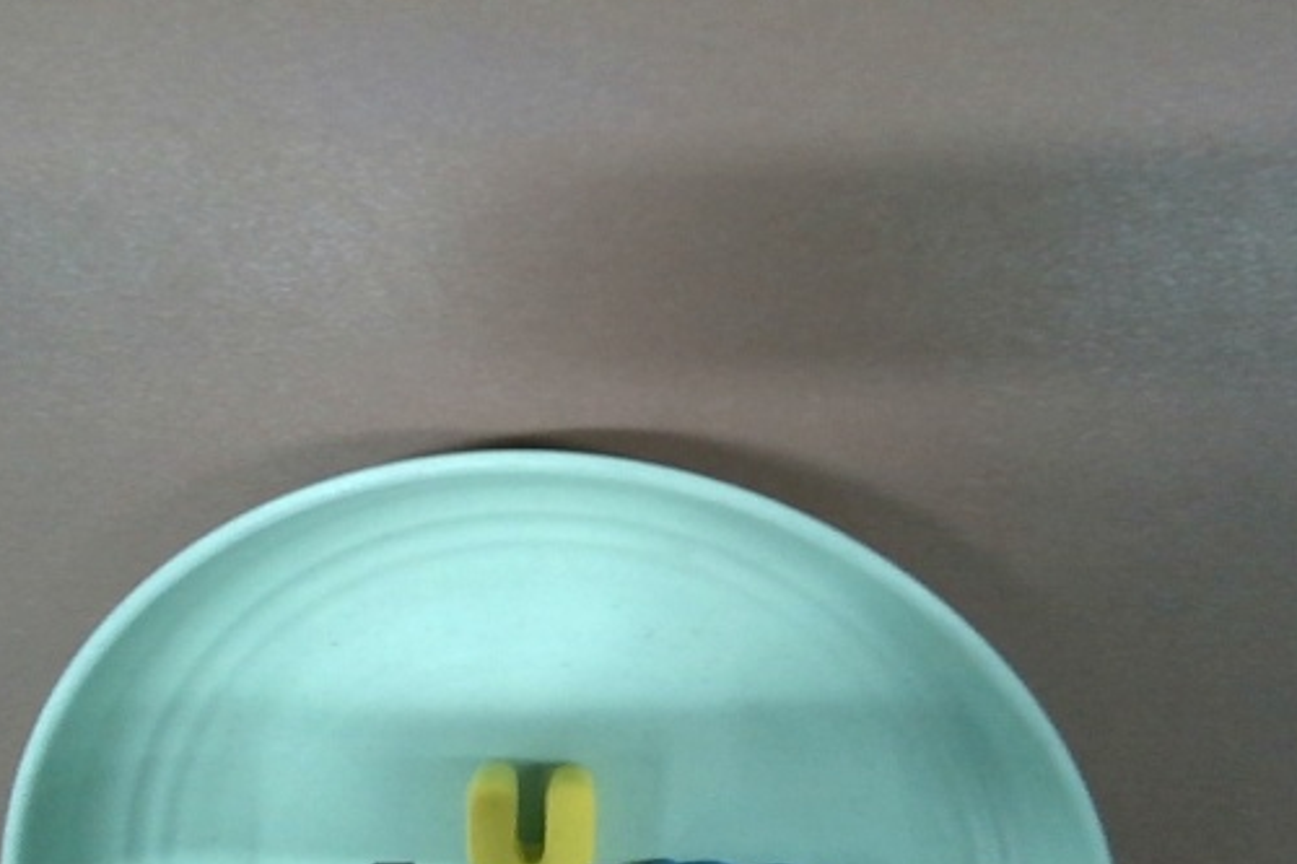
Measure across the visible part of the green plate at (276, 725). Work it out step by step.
Real size ≈ 17.7 cm
Opposite edges: (48, 705), (1101, 837)
Size in the image = √((1101 - 48)² + (837 - 705)²) = 1061 px
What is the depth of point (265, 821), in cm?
19.7
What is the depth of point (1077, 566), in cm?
17.7
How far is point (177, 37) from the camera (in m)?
0.17
